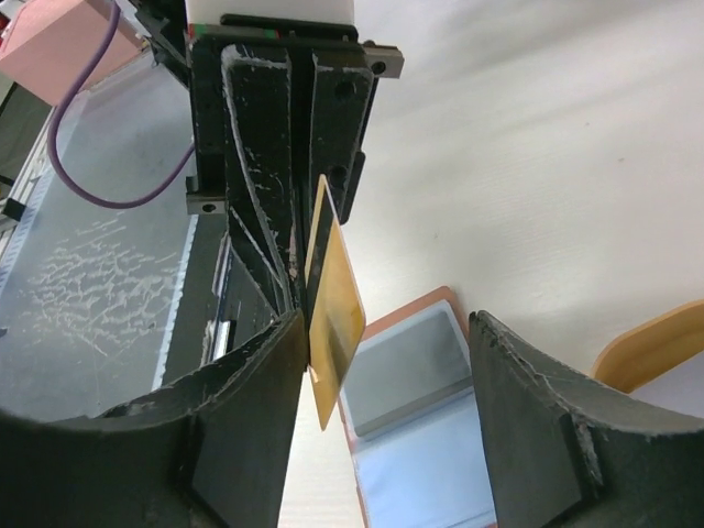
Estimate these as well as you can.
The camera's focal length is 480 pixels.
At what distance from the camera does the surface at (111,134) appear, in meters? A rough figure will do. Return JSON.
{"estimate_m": 0.74}
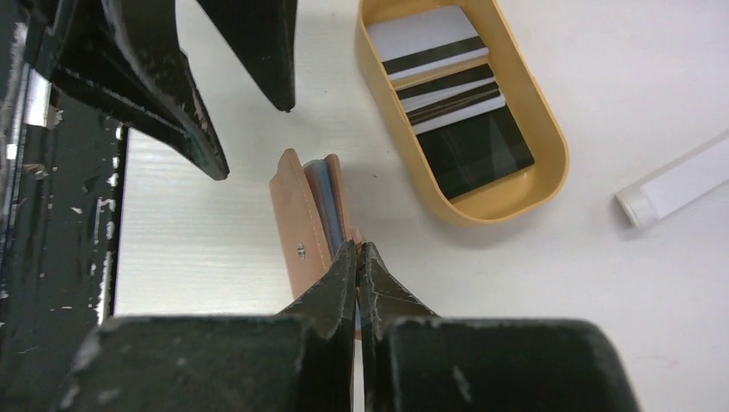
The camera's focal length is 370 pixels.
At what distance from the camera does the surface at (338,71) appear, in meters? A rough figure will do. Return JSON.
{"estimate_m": 0.28}
